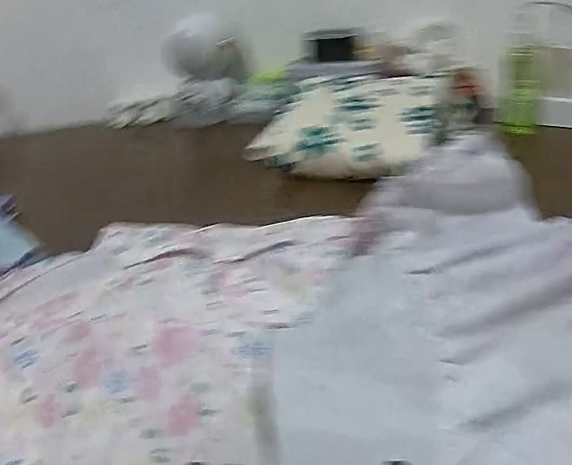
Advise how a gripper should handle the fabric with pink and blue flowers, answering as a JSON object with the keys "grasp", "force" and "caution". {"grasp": "pinch a raised fold or an edge of the fabric", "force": "light but firm enough that it does not slip", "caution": "lift slowly so it does not snag or drag the white fabric beside it"}
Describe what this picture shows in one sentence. A blurry view shows a pink and blue floral fabric beside a plain white fabric in the foreground, with a cream and green patterned item, a green bottle-like object and various other items on a brown surface near a white wall.
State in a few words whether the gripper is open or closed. Can't tell; too little of it is visible
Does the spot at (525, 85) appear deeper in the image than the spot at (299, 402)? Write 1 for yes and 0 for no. 1
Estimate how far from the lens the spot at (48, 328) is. Its depth is about 30.4 centimeters.
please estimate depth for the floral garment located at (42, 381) Depth: 26.0 centimeters.
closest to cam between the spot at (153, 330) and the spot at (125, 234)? The spot at (153, 330).
